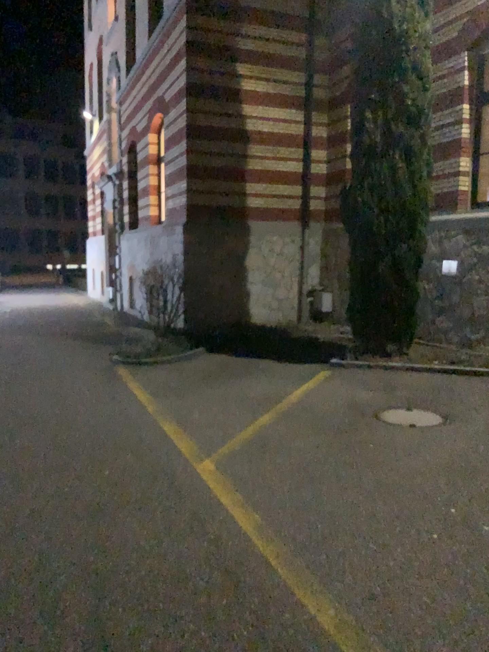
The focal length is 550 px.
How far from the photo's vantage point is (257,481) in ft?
12.5

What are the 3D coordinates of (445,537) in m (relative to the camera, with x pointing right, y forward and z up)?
(1.11, 3.01, -1.20)

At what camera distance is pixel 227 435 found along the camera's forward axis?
4797 millimetres

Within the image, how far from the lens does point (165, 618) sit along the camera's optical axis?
94.3 inches

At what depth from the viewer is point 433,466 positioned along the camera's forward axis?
13.2 feet

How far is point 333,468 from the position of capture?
404cm

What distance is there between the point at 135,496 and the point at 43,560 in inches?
32.7

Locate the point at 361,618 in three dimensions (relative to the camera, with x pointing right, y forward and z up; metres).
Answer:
(0.51, 2.35, -1.29)

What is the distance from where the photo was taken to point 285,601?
8.16 feet

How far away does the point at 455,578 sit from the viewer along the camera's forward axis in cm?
263

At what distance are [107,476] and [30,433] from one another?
1289 mm

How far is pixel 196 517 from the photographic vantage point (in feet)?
10.9

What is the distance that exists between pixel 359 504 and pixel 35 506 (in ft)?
6.79

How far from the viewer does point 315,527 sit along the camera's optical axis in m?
3.15

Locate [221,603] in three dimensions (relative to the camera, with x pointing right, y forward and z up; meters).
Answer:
(-0.10, 2.49, -1.29)
